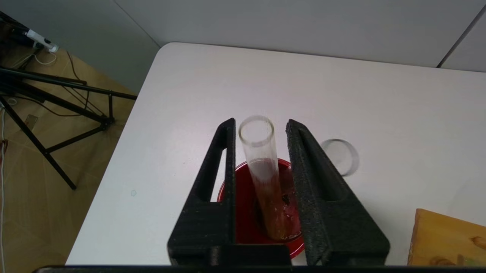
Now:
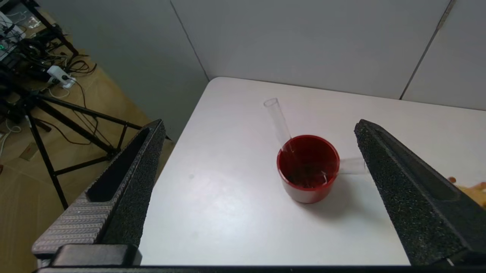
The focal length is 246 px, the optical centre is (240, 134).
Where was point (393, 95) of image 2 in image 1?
[424, 62]
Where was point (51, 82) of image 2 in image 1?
[36, 47]
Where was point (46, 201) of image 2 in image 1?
[51, 174]
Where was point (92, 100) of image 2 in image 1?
[80, 65]
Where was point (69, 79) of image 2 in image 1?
[51, 42]
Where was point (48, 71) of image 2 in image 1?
[29, 35]
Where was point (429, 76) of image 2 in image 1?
out of view
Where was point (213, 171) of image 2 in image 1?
[160, 186]
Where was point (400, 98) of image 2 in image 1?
[437, 65]
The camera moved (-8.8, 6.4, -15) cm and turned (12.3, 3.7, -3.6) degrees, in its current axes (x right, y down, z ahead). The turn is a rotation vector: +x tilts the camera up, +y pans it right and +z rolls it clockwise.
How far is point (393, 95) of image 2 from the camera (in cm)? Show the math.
In image 1: (424, 62)
Lens distortion: small
With the camera's turn undone = (424, 62) rotated by (-12.3, -3.7, 3.6) degrees = (397, 129)
Disparity in y = 129 − 95 = 34 px
Pixels from centre = 129 − 134 = -5 px
Depth = (focal length × move down − pixels from centre × move ahead) / disparity = (246 × 6.4 − (-5) × (-15)) / 34 = (1574.4 − 75) / 34 = 1499.4 / 34 = 44.1 cm
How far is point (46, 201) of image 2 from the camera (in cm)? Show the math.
In image 1: (51, 174)
Lens distortion: small
With the camera's turn undone = (51, 174) rotated by (-12.3, -3.7, 3.6) degrees = (8, 221)
Disparity in x = 8 − 46 = -38 px
Pixels from centre = 8 − 240 = -232 px
Depth = (focal length × move right − pixels from centre × move ahead) / disparity = (246 × (-8.8) − (-232) × (-15)) / (-38) = (-2164.8 − 3480) / (-38) = -5644.8 / (-38) = 148.5 cm
